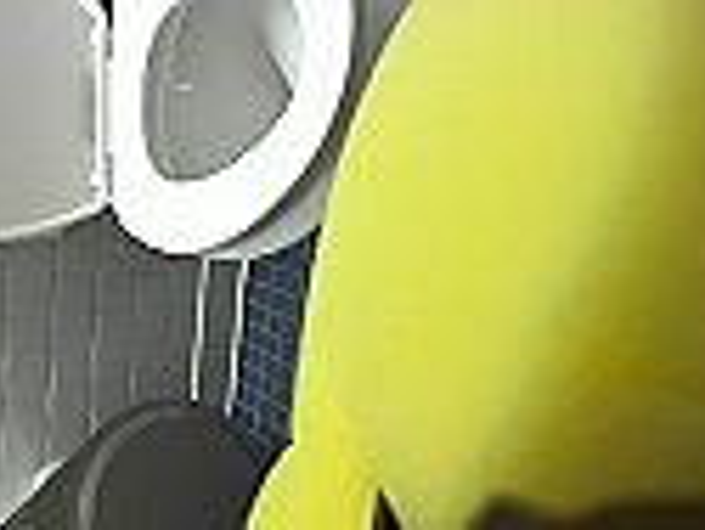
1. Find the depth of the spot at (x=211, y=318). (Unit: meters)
1.183
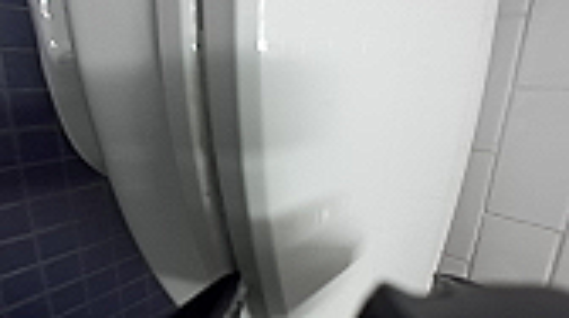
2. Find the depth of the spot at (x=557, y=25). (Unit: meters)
0.327
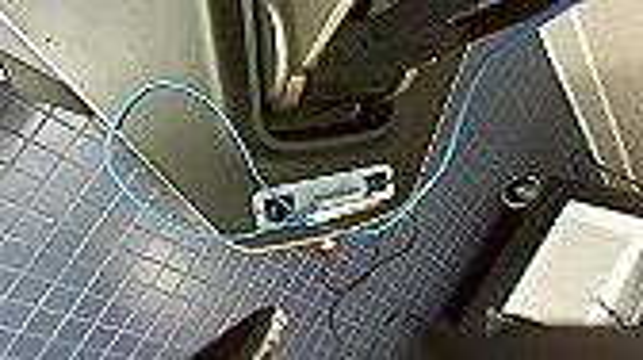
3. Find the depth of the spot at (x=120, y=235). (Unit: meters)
0.659
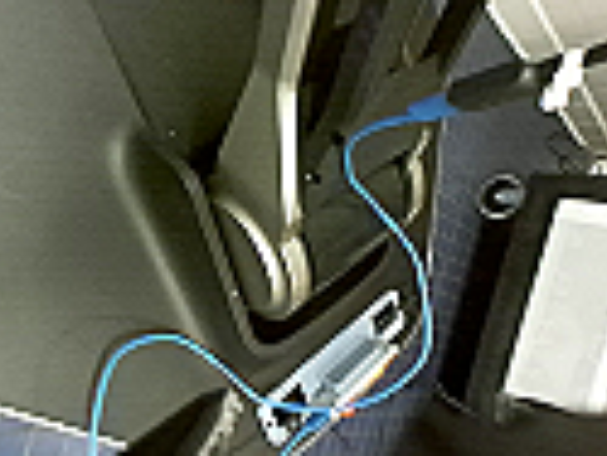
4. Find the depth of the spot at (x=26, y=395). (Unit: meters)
0.277
